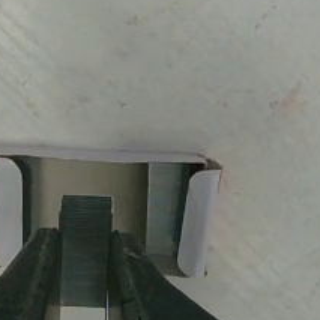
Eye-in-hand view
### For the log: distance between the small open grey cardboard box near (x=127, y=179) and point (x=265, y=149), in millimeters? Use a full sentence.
distance from the small open grey cardboard box near (x=127, y=179) to point (x=265, y=149) is roughly 43 mm

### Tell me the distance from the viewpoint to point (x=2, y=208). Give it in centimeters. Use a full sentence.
In camera coordinates, point (x=2, y=208) has a depth of 17.6 cm.

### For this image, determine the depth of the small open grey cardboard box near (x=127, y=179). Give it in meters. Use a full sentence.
In camera coordinates, the small open grey cardboard box near (x=127, y=179) has a depth of 0.183 m.

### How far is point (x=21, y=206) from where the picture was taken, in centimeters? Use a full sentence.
Point (x=21, y=206) is at a depth of 17.6 cm.

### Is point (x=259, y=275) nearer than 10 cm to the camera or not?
No

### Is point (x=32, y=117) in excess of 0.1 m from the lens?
Yes

